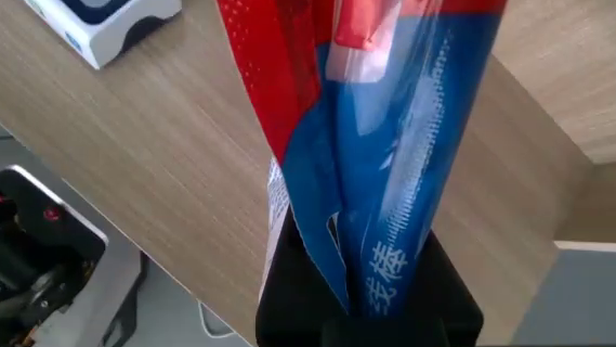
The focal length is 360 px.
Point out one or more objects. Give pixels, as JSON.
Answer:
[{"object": "pouch", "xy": [387, 135]}]

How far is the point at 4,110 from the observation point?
0.321 metres

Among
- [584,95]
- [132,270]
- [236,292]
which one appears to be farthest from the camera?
[132,270]

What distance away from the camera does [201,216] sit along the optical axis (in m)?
0.352

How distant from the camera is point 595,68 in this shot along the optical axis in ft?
1.326

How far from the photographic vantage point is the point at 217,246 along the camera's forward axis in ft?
1.152

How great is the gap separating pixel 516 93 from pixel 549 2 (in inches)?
5.24

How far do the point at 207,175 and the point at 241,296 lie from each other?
12.5 cm

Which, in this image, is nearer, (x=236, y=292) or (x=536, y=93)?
(x=236, y=292)

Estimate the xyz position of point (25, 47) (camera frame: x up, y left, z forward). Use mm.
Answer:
(120, 268, 334)

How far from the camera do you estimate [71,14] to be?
295 millimetres

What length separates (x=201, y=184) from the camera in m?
0.357

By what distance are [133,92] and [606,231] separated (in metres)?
0.554

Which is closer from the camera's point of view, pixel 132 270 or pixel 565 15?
pixel 565 15

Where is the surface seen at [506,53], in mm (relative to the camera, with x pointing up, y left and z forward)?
(159, -263, 466)

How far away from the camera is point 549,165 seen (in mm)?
490

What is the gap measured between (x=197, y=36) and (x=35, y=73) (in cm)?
15.6

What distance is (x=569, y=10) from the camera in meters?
0.380
